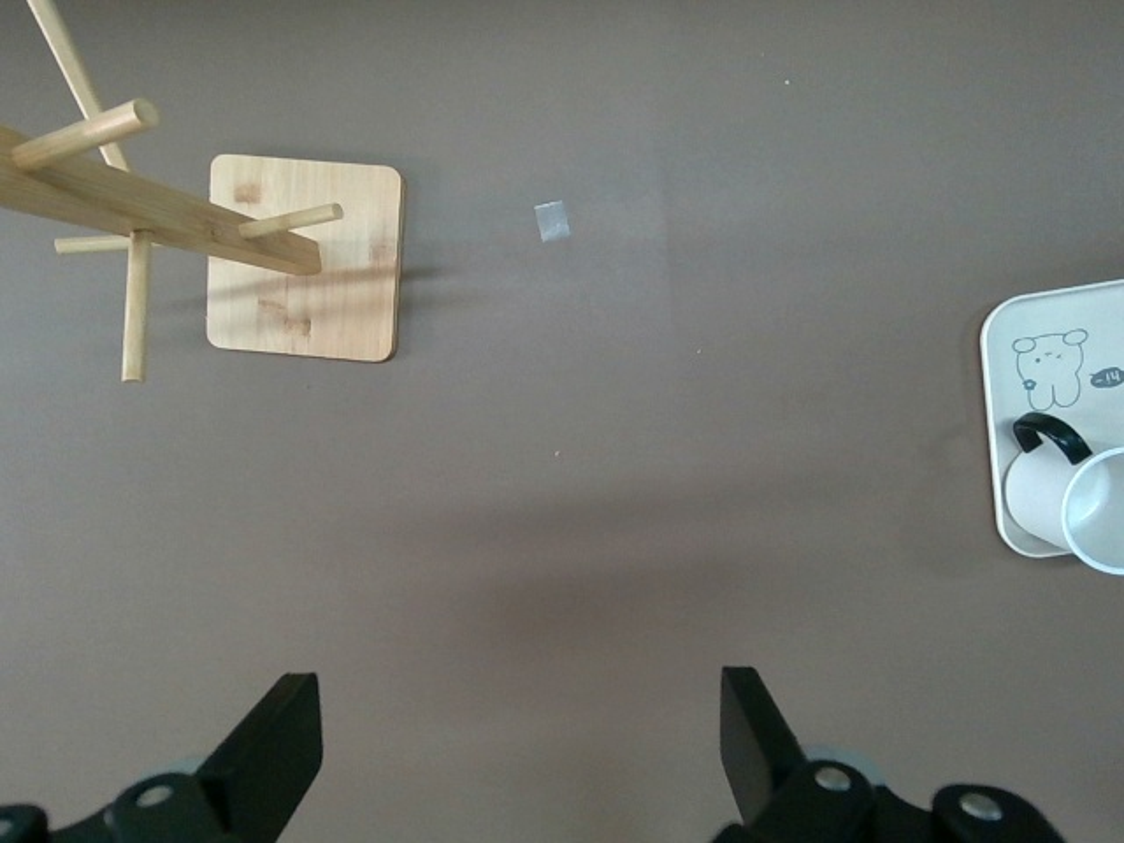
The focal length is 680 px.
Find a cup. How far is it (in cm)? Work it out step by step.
Position in the image: (1063, 490)
Opposite edges: (1064, 422), (1064, 550)
Apparent size = 550 - 422 = 128 px
Real size ~ 9.6 cm
Depth = focal length * real size / apparent size = 680 * 9.6 / 128 = 51.0 cm
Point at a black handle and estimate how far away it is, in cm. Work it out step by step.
Position in the image: (1037, 425)
Opposite edges: (1013, 427), (1088, 446)
Apparent size = sqrt((1088 - 1013)**2 + (446 - 427)**2) = 77 px
Real size ~ 5.7 cm
Depth = focal length * real size / apparent size = 680 * 5.7 / 77 = 50.3 cm
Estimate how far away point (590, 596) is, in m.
0.59
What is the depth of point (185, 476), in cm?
59.7
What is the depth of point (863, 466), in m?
0.57
